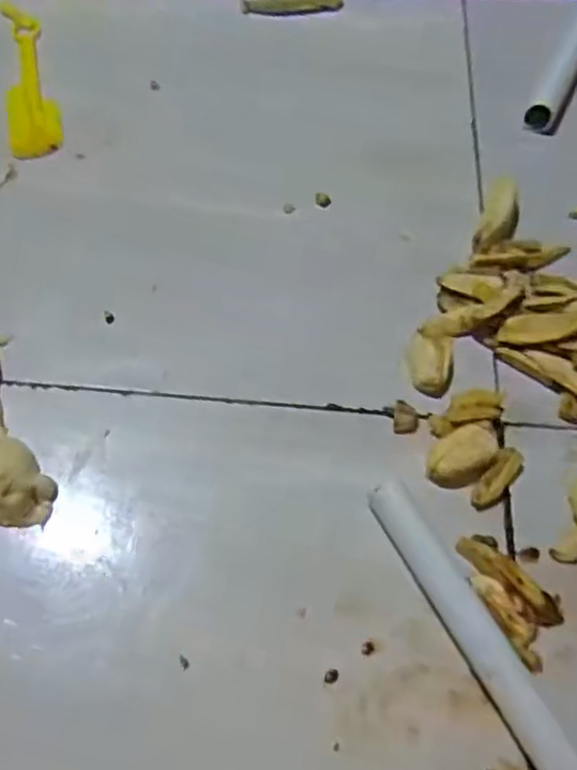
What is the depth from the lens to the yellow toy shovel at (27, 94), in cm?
68.2
